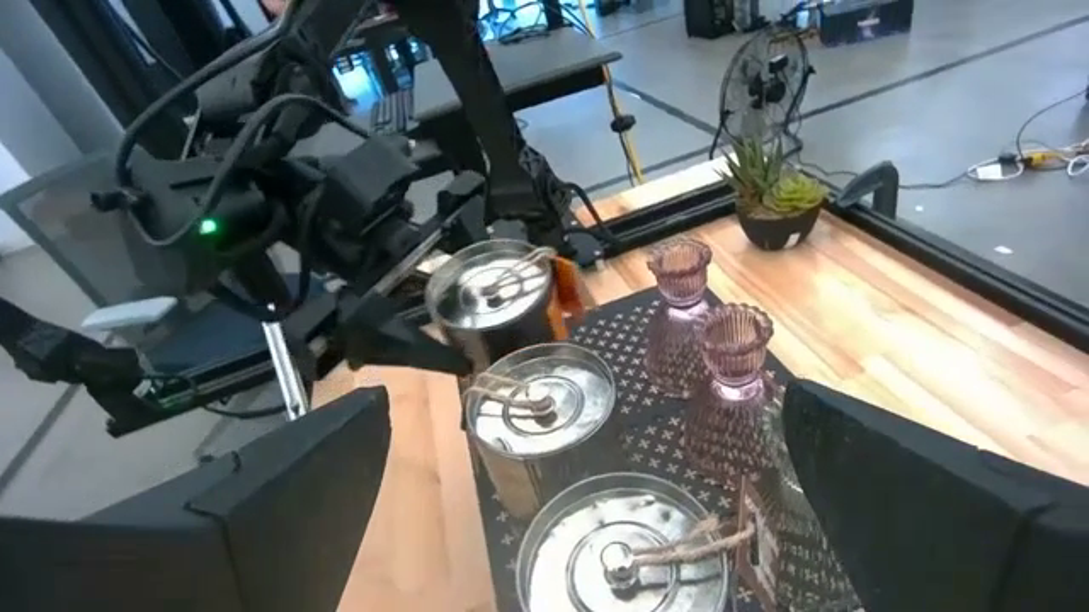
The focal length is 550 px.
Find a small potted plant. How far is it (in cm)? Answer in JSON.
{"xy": [780, 196], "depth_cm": 66.9}
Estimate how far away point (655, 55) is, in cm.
500.5
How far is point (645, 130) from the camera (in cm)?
359.5
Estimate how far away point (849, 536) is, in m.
0.088
